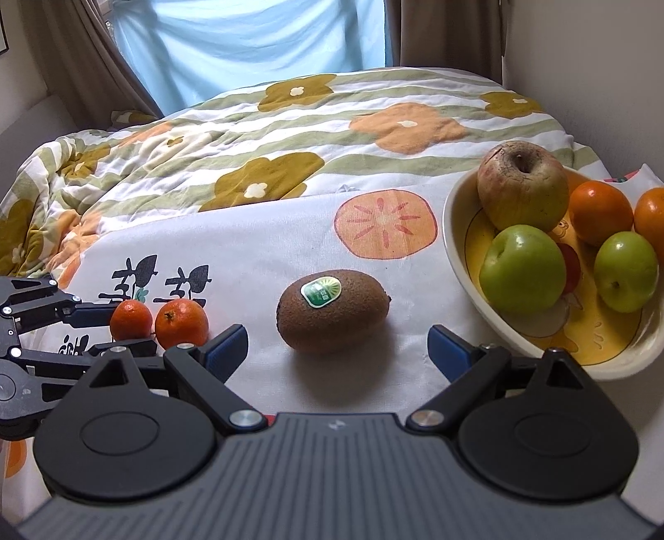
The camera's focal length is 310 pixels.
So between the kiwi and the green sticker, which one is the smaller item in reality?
green sticker
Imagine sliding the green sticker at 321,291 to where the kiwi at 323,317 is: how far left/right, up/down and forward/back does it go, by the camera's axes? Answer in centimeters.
0.1 right, 1.3 down and 0.6 back
